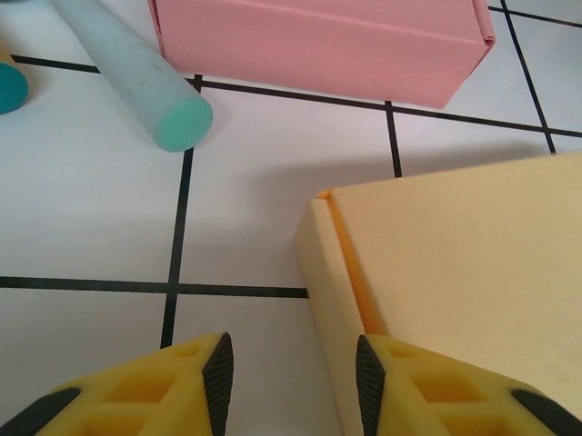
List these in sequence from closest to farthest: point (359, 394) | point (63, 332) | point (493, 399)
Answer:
point (493, 399)
point (359, 394)
point (63, 332)

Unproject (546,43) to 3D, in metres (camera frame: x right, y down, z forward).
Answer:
(0.175, -0.121, 0.243)

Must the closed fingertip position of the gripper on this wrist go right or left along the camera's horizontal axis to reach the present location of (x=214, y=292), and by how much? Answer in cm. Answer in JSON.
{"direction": "left", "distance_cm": 3.0}

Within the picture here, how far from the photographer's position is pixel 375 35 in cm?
15.7

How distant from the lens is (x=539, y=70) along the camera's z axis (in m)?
0.23

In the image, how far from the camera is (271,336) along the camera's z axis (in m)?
0.14

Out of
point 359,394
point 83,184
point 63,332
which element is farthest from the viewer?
point 83,184

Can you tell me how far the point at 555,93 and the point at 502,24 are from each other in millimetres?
60

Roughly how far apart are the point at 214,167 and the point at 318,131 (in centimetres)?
5.5

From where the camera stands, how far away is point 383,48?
0.16m

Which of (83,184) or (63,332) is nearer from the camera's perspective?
(63,332)

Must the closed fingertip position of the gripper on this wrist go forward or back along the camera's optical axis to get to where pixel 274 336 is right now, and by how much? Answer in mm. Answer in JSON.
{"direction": "forward", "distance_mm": 43}

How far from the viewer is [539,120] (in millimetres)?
212

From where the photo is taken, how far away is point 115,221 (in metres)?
0.14

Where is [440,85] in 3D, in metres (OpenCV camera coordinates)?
(0.078, -0.069, 0.184)

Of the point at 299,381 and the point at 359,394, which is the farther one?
the point at 299,381

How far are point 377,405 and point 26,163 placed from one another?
154mm

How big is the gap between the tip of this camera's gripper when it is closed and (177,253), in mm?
69

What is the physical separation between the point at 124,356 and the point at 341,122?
0.461 ft

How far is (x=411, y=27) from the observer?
157 millimetres

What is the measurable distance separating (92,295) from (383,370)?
0.11 meters

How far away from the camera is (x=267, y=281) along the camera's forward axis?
0.14 m

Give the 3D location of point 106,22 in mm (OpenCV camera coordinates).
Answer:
(-77, -83, 150)

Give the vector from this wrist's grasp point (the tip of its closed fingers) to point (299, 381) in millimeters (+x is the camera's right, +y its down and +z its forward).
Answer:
(2, 25, 38)

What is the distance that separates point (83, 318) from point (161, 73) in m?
0.09

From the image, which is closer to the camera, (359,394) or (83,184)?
(359,394)

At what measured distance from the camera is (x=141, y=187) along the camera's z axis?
0.15 metres
